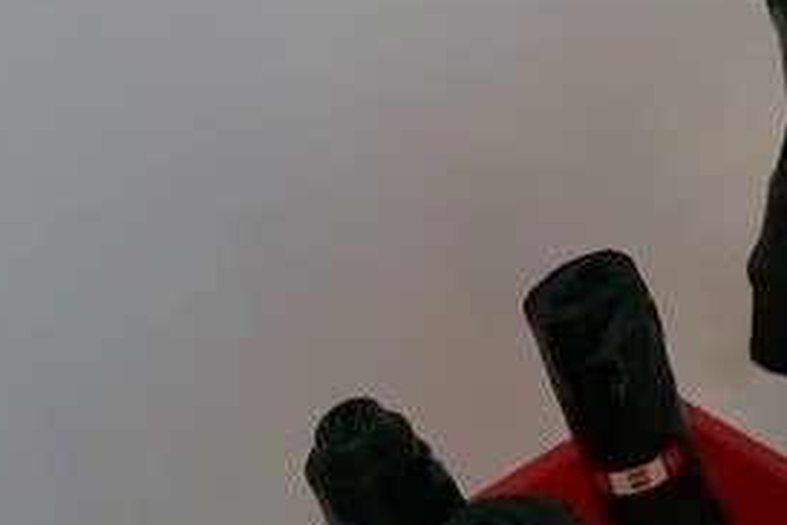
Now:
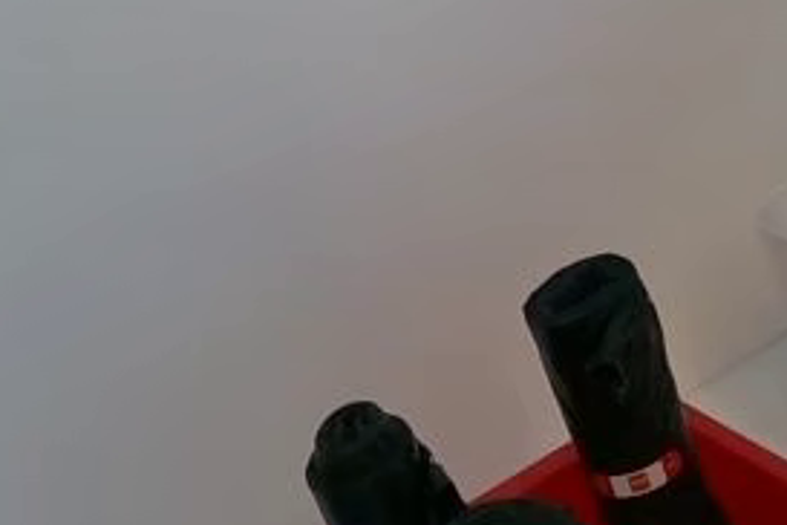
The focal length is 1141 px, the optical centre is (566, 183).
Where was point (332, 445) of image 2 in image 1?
[332, 442]
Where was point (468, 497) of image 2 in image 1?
[467, 494]
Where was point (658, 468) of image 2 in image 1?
[658, 465]
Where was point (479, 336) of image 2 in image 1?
[480, 333]
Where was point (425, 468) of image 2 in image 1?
[424, 465]
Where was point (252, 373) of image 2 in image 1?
[251, 370]
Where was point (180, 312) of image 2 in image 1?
[179, 309]
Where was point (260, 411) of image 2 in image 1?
[260, 407]
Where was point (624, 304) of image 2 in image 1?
[623, 300]
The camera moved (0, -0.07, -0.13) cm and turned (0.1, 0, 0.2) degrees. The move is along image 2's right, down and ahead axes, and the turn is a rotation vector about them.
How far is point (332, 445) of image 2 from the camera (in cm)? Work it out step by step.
Same point in image 1: (332, 442)
Lens distortion: small
Without the rotation = (332, 442) rotated by (-0.1, 0, -0.2) degrees = (333, 445)
Parallax in x = 333 − 332 = 1 px, too small to triangulate
Estimated depth ≈ 35.8 cm
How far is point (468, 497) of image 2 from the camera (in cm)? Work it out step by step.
Same point in image 1: (467, 494)
Lens distortion: small
Without the rotation = (467, 494) rotated by (-0.1, 0, -0.2) degrees = (468, 496)
Parallax in y = 496 − 497 = -1 px, too small to triangulate
Estimated depth ≈ 57.7 cm
